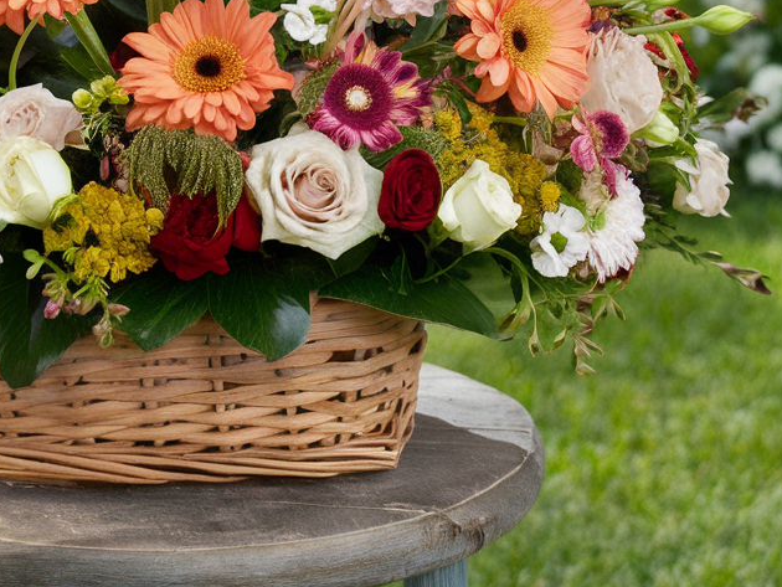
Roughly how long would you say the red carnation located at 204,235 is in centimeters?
5.8 centimeters.
